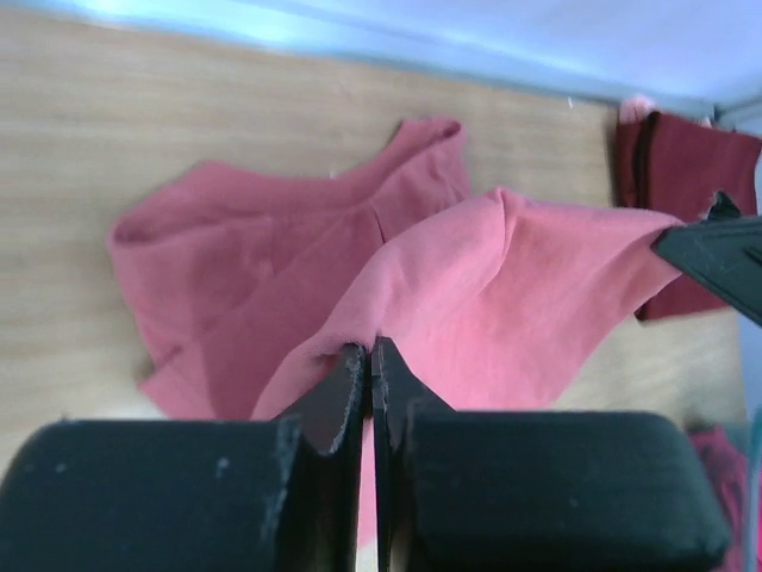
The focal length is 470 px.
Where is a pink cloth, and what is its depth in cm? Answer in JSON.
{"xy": [495, 294], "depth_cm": 22.7}
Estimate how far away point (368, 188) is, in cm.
32.0
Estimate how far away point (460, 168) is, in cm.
36.0
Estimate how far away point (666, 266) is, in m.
0.226
